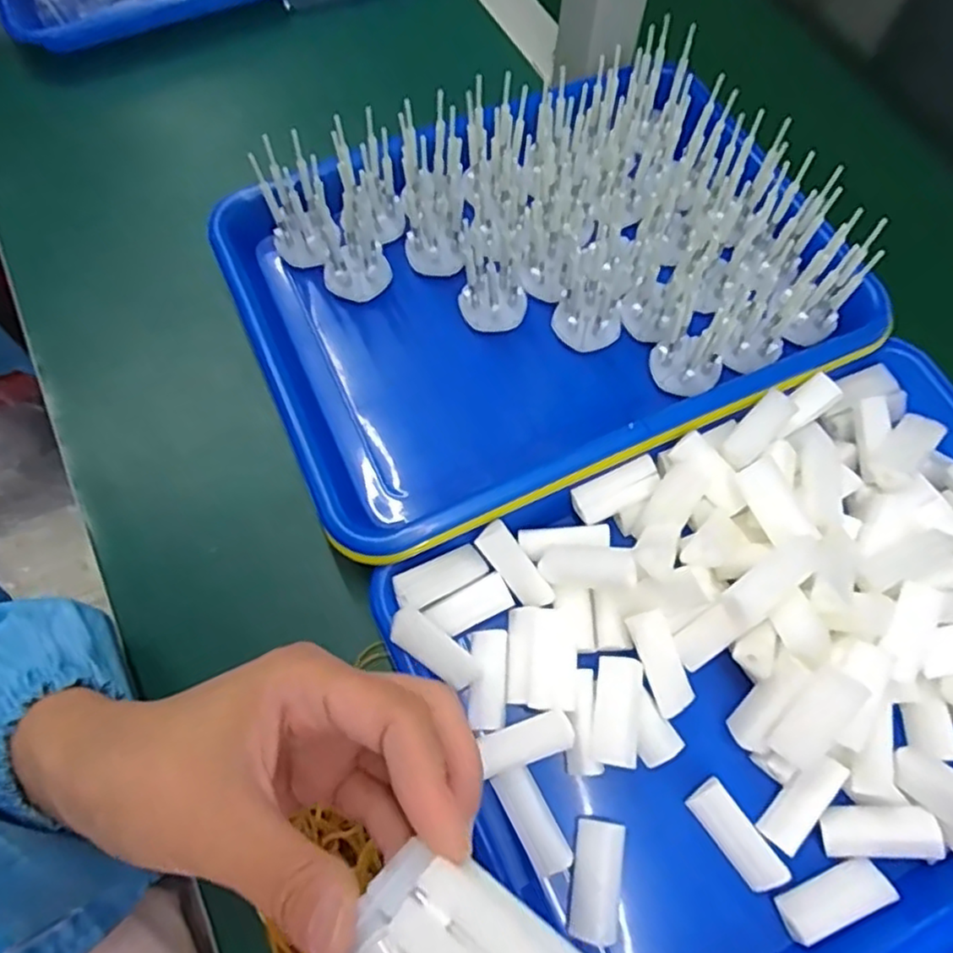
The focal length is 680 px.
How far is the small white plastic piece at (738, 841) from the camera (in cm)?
29.8
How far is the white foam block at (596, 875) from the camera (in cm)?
29.4
